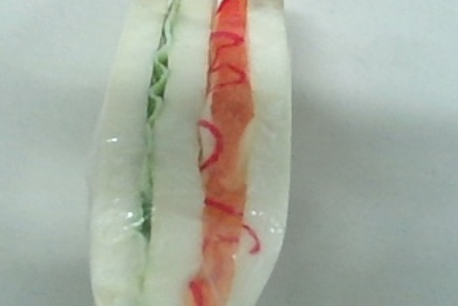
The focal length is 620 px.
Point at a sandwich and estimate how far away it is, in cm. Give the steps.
Location: (189, 200)
Endpoints: (89, 247), (281, 247)
Apparent size = 281 − 89 = 192 px
Physical size ≈ 4.6 cm
Depth = focal length × physical size ÷ apparent size = 620 × 4.6 ÷ 192 = 14.9 cm
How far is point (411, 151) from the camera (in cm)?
25.1
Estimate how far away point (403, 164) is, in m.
0.252
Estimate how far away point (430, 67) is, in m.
0.242
